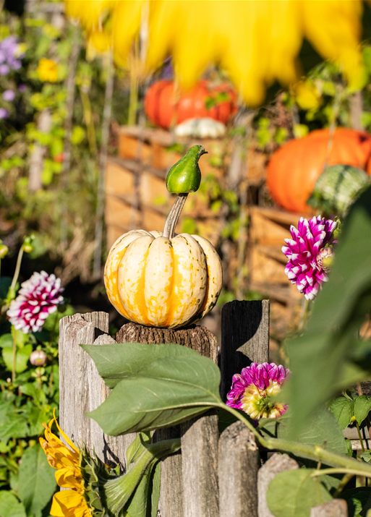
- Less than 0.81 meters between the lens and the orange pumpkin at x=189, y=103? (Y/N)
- N
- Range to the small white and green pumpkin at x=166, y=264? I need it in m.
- 0.67 meters
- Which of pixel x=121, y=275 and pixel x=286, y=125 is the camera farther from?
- pixel x=286, y=125
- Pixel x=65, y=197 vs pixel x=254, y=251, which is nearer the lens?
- pixel x=254, y=251
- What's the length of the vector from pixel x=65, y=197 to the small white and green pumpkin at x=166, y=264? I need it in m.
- 1.58 meters
